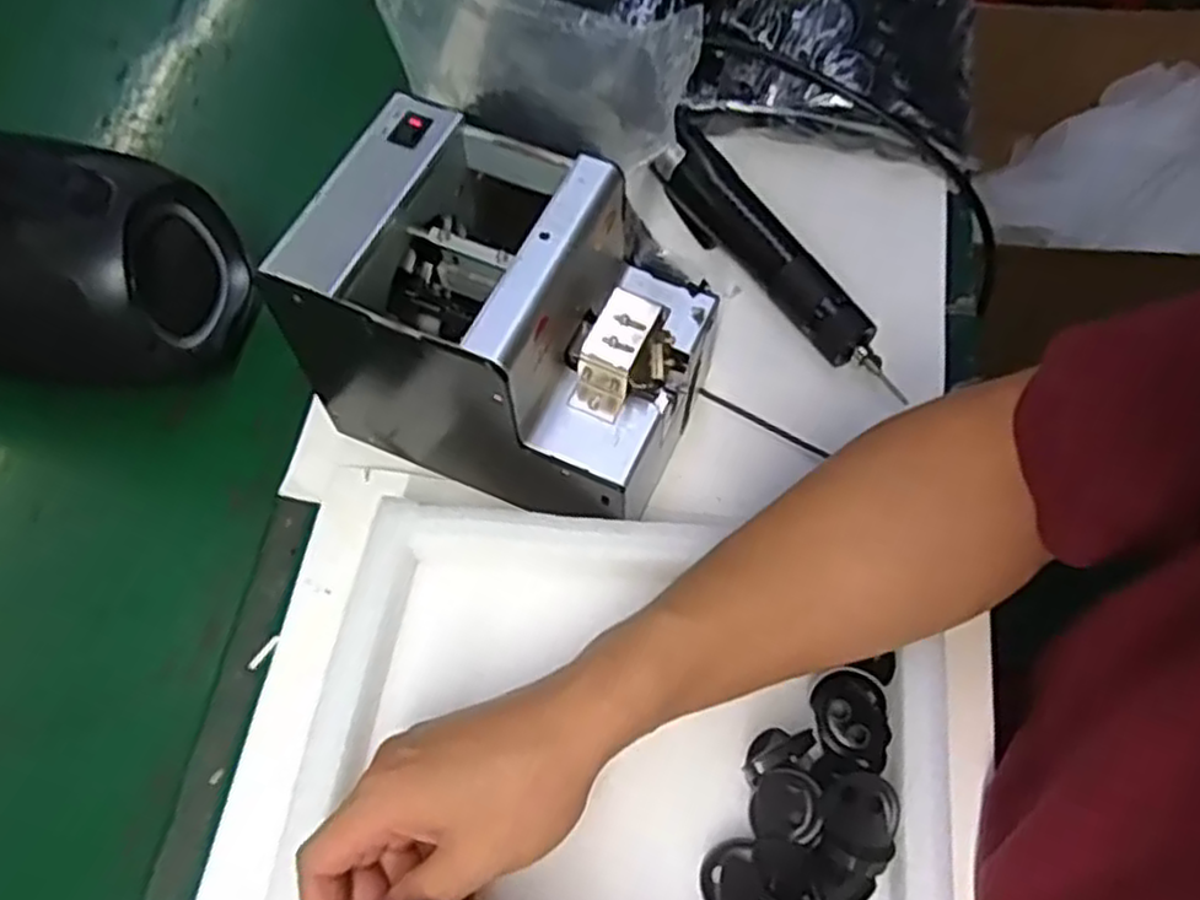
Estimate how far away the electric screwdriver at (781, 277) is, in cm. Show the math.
Edge pixels: (677, 149), (905, 403)
True size across the view ≈ 20.8 cm
Apparent size = sqrt((905 - 677)^2 + (403 - 149)^2) = 341 px
Focal length ≈ 870 px
Depth = focal length * true size / apparent size = 870 * 20.8 / 341 = 53.1 cm
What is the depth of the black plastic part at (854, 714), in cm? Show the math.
Edge pixels: (859, 668), (859, 767)
True size across the view ≈ 4.6 cm
Apparent size = 767 - 668 = 99 px
Depth = focal length * true size / apparent size = 870 * 4.6 / 99 = 40.4 cm
